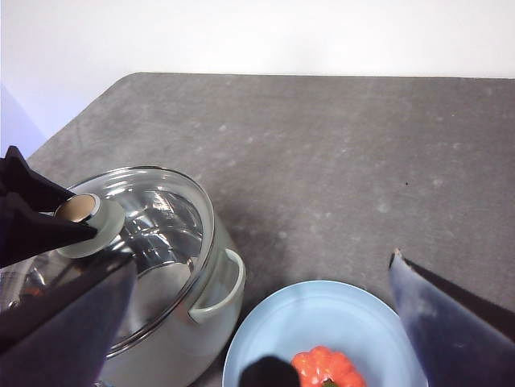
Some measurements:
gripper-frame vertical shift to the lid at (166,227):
down 14.7 centimetres
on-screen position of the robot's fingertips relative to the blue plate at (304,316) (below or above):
above
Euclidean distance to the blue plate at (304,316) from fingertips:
31.5 centimetres
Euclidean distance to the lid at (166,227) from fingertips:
37.4 centimetres
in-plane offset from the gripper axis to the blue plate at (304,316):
right 4.8 centimetres; down 21.4 centimetres
